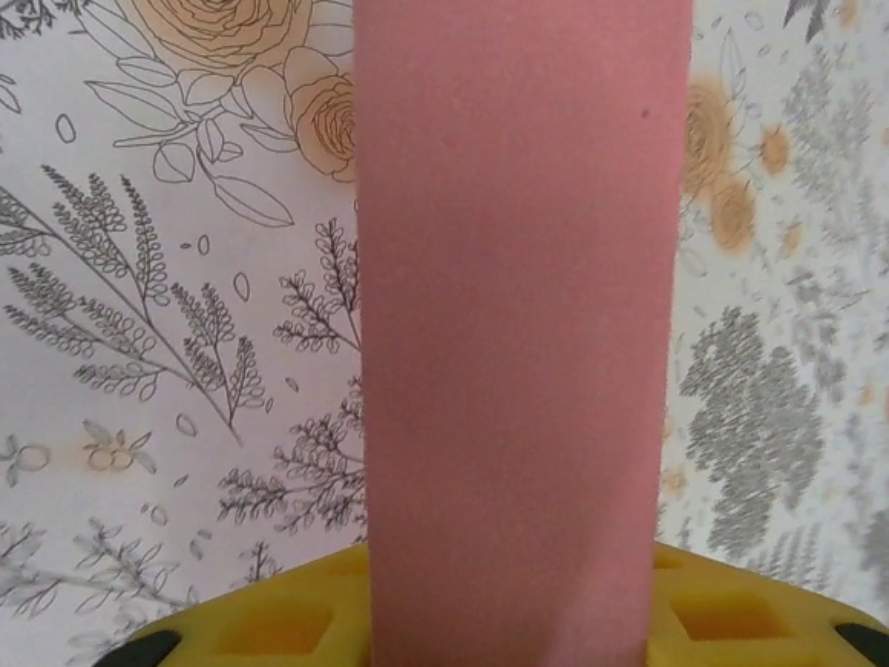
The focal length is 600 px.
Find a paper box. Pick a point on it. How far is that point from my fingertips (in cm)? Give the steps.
Where the fingertips would meet: pixel (502, 561), depth ≈ 9.3 cm
Paper box: pixel (514, 273), depth ≈ 5.5 cm
Forward = object depth − fingertip depth = 5.5 − 9.3 = -3.8 cm
Right of the fingertips ≈ 0.1 cm
Down from the fingertips ≈ -4.1 cm
Straight-line distance = √(forward² + right² + down²) = √((-3.8)² + 0.1² + (-4.1)²) = 5.6 cm
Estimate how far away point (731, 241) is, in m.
0.259
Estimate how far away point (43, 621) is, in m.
0.137
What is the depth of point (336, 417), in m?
0.170
